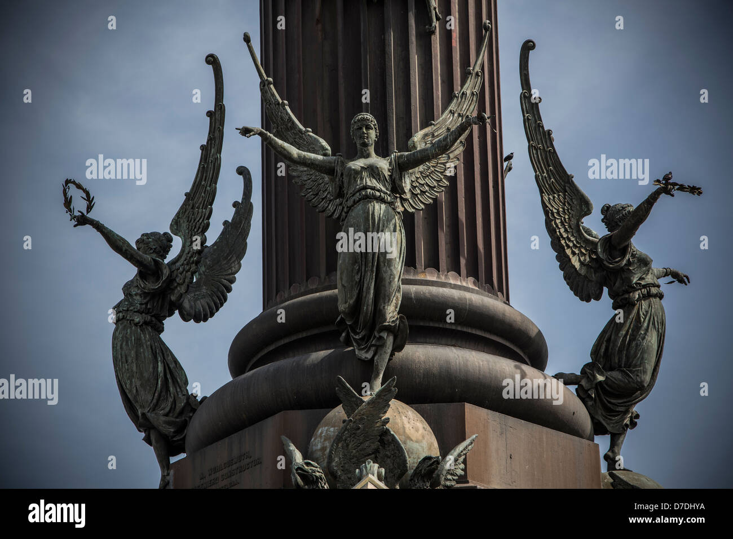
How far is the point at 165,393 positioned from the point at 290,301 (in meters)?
2.62

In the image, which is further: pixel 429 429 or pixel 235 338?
pixel 235 338

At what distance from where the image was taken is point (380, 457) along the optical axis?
50.8 feet

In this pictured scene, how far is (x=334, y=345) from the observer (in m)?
17.9

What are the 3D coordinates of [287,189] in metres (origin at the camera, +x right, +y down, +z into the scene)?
(-1.10, -1.12, 19.59)

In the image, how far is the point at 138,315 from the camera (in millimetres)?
20031

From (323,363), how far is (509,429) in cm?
239

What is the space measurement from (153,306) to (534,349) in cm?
552

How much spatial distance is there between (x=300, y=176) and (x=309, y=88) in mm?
2114

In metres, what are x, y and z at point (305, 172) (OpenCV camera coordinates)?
(-0.77, -1.24, 17.89)

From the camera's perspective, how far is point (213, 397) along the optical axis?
1842 centimetres

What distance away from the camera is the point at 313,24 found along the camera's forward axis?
19828 mm

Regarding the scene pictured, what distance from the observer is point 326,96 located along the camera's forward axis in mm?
19391

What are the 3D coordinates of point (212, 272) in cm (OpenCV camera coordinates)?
(-226, 4, 2059)

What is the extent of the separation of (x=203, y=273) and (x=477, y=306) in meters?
4.56

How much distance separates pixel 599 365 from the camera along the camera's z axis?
19.3 meters

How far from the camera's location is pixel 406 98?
19.0 metres

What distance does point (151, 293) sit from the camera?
66.1 ft

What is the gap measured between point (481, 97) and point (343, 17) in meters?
2.29
